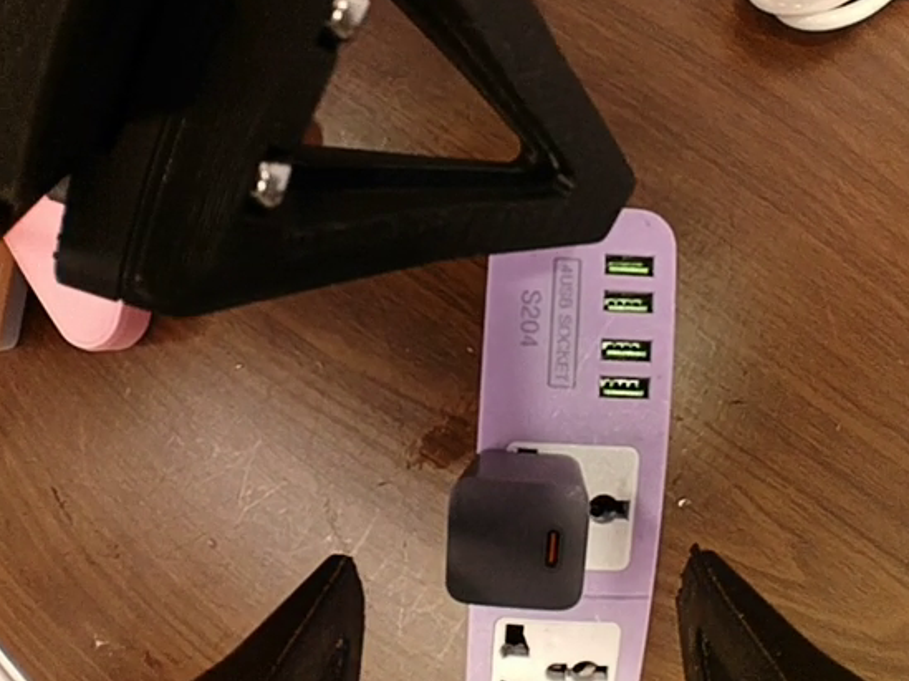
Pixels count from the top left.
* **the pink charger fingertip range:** 15.6 cm
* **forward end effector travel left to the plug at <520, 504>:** 1.5 cm
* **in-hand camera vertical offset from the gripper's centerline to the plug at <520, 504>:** 0.7 cm up
